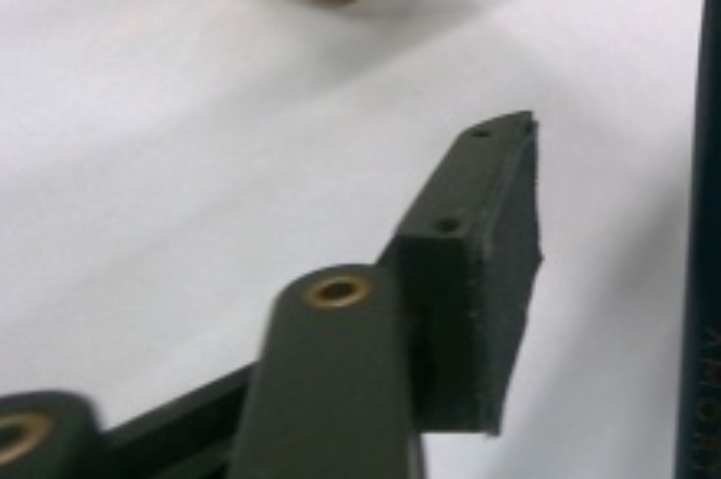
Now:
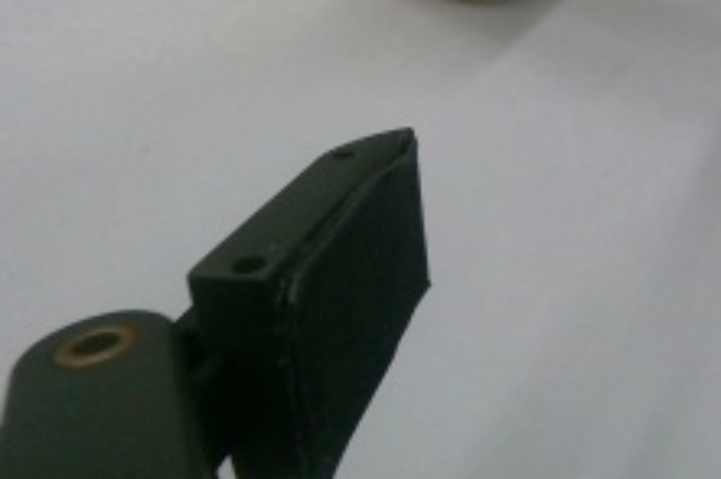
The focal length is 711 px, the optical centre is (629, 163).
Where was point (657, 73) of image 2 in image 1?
hidden
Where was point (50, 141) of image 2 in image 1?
out of view
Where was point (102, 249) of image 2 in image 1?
out of view
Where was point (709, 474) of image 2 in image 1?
out of view
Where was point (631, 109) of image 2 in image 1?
hidden
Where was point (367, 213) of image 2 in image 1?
on the gripper
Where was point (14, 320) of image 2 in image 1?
out of view
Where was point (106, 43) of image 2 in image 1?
out of view
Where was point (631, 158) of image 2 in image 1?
hidden
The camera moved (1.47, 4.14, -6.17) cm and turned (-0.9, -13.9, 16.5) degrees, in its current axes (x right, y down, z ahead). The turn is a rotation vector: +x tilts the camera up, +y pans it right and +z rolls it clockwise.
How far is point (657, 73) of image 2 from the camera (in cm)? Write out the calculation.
Same point in image 1: hidden, so can't triangulate
Depth by eye ≈ 33.1 cm
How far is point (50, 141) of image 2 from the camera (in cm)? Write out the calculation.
Same point in image 1: out of view, so can't triangulate
Depth by eye ≈ 25.4 cm
